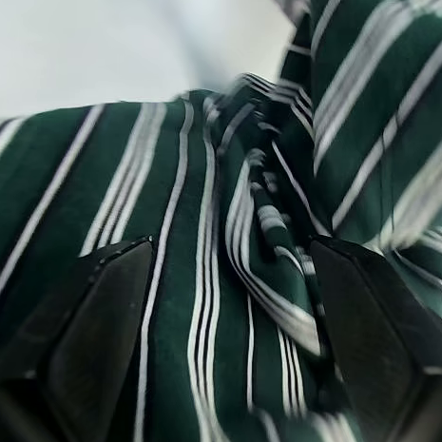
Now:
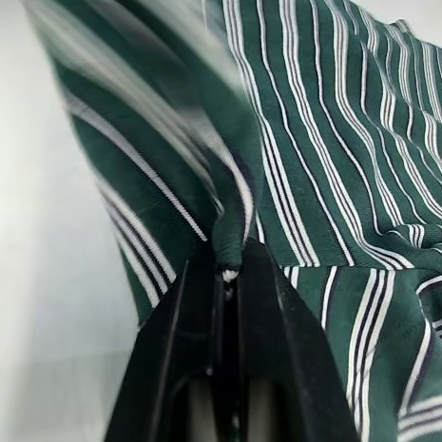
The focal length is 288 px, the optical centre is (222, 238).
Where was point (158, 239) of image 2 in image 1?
moved
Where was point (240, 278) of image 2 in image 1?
on the gripper
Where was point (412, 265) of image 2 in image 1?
out of view
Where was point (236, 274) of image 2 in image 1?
moved
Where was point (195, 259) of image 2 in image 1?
on the gripper
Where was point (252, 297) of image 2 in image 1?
on the gripper
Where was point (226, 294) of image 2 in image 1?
on the gripper
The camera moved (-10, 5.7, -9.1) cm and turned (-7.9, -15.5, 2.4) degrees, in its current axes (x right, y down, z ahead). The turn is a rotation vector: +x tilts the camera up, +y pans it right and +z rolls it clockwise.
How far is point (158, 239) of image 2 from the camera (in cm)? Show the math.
Same point in image 1: it moved, so can't triangulate
Depth ≈ 10.1 cm
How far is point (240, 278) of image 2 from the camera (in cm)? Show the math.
Same point in image 1: it moves with the camera, so can't triangulate
Depth ≈ 6.9 cm
